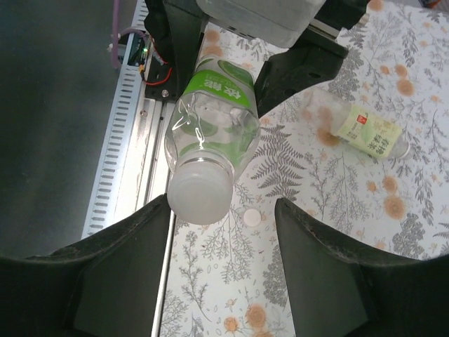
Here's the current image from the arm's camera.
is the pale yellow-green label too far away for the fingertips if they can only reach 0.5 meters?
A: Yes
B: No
B
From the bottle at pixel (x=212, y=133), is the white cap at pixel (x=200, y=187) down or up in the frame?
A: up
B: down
B
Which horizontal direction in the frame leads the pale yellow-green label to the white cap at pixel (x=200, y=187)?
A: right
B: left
B
